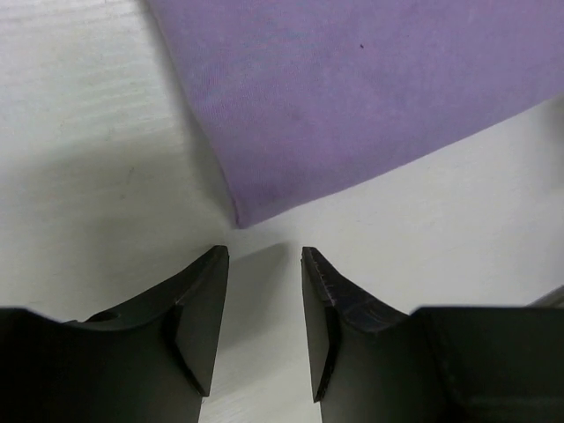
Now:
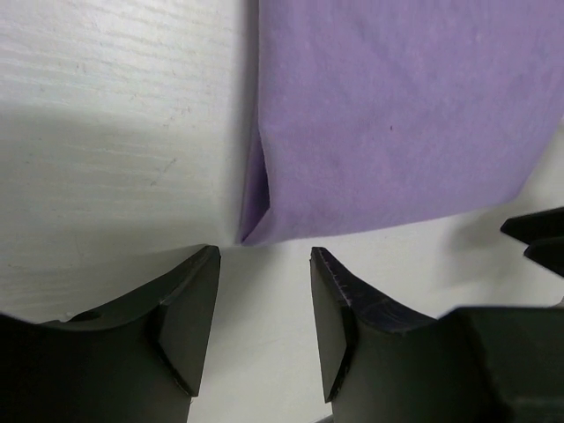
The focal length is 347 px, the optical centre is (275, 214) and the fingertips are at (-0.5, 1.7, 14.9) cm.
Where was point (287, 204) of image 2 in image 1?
[250, 181]
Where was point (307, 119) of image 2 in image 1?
[245, 78]
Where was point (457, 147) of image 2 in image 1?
[475, 33]
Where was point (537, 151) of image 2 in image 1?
out of view
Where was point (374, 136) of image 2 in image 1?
[339, 65]
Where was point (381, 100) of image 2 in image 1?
[339, 17]
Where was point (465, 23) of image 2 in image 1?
out of view
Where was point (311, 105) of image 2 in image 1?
[244, 60]
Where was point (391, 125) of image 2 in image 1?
[361, 42]
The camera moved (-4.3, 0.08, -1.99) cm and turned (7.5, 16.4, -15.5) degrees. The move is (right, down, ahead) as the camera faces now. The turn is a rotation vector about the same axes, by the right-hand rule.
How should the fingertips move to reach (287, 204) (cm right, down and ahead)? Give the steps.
Same point in image 1: (250, 181)
Lens distortion: small
With the camera's turn undone = (250, 181) rotated by (-7.5, -16.4, 15.5) degrees = (151, 206)
Parallax in x = 151 − 287 = -136 px
Pixels from centre = 151 − 275 = -124 px
Depth = (focal length × move right − pixels from centre × move ahead) ÷ parallax = (347 × (-4.3) − (-124) × (-1.99)) ÷ (-136) = (-1492.1 − 246.76) ÷ (-136) = -1738.86 ÷ (-136) = 12.8 cm
Right of the camera = (x − centre x) × depth ÷ focal length = (287 − 275) × 12.8 ÷ 347 = 0.4 cm
Down from the camera = (y − centre y) × depth ÷ focal length = (204 − 214) × 12.8 ÷ 347 = -0.4 cm
From the fingertips = (right, down, depth) − fingertips = (0.4, -0.4, 12.8) − (-0.5, 1.7, 14.9) = (0.9, -2.1, -2.1) cm
Would closing now pinch that exact spot? no
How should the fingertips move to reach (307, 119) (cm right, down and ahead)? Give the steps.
Same point in image 1: (245, 78)
Lens distortion: small
With the camera's turn undone = (245, 78) rotated by (-7.5, -16.4, 15.5) degrees = (177, 106)
Parallax in x = 177 − 307 = -130 px
Pixels from centre = 177 − 275 = -98 px
Depth = (focal length × move right − pixels from centre × move ahead) ÷ parallax = (347 × (-4.3) − (-98) × (-1.99)) ÷ (-130) = (-1492.1 − 195.02) ÷ (-130) = -1687.12 ÷ (-130) = 13.0 cm
Right of the camera = (x − centre x) × depth ÷ focal length = (307 − 275) × 13.0 ÷ 347 = 1.2 cm
Down from the camera = (y − centre y) × depth ÷ focal length = (119 − 214) × 13.0 ÷ 347 = -3.6 cm
From the fingertips = (right, down, depth) − fingertips = (1.2, -3.6, 13.0) − (-0.5, 1.7, 14.9) = (1.7, -5.3, -1.9) cm
Would closing now pinch that exact spot? no
